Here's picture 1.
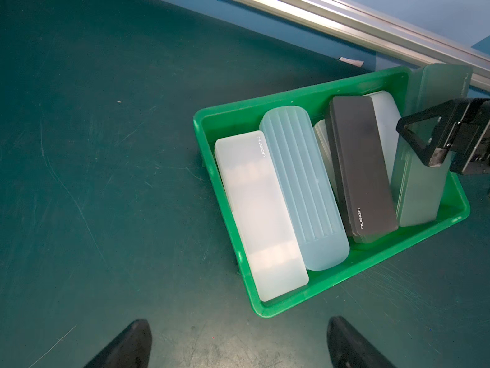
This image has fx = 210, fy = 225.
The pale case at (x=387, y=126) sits 336 millimeters from the camera.
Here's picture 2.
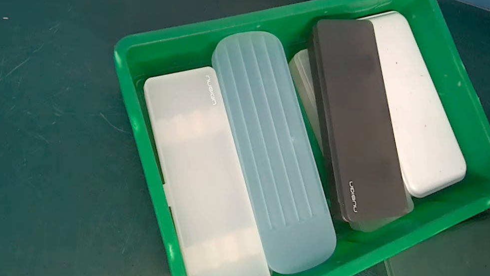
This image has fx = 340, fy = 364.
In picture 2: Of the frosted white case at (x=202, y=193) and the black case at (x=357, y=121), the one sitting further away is the black case.
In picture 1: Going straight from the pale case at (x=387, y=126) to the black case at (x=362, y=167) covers 94 millimeters.
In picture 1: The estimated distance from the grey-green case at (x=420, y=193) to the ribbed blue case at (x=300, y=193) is 179 millimeters.
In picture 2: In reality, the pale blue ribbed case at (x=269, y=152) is 71 millimeters wide.
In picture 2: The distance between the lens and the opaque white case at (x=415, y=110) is 377 millimeters.
